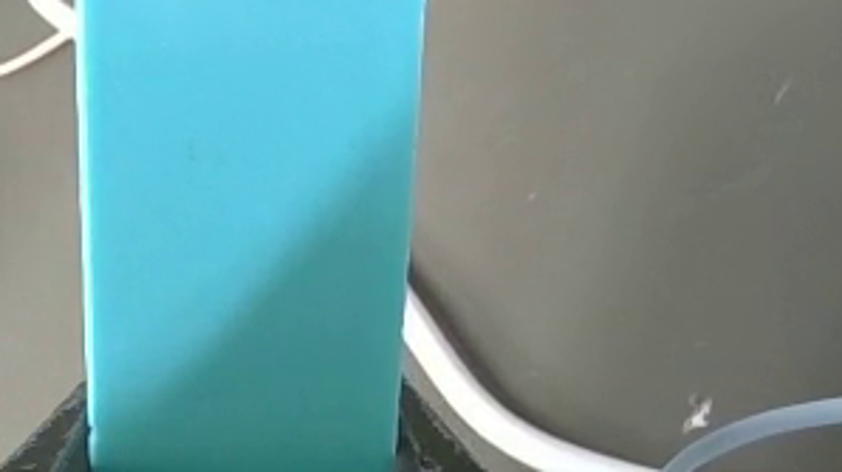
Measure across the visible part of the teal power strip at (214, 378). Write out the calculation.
True span ~ 3.0 cm
Edges: (89, 378), (399, 378)
Apparent span = 399 - 89 = 310 px
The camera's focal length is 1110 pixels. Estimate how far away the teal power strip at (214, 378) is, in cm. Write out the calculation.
Distance from the camera = focal length * true span / apparent span = 1110 * 3.0 / 310 = 10.7 cm
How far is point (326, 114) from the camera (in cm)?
9.8
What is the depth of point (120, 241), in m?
0.101
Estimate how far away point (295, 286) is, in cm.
10.2
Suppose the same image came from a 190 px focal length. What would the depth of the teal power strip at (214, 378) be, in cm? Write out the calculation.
Distance from the camera = focal length * true span / apparent span = 190 * 3.0 / 310 = 1.8 cm
